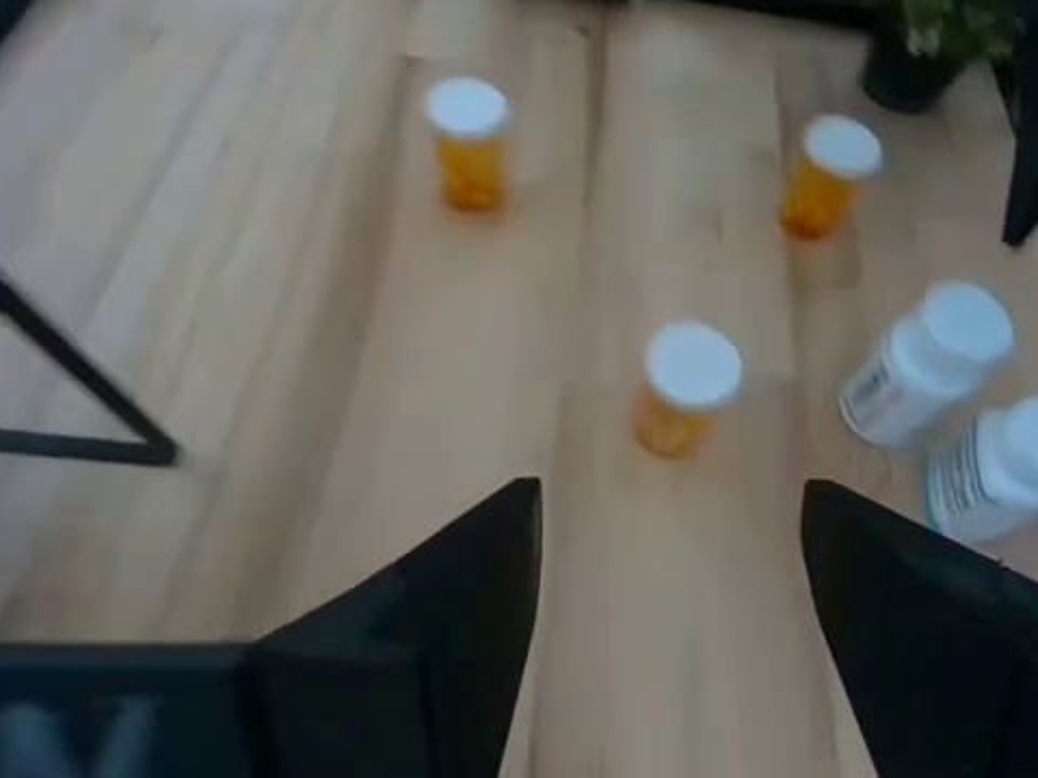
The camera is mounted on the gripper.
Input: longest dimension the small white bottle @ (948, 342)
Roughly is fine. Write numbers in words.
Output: Ten centimetres
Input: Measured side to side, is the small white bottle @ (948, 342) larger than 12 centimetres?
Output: No
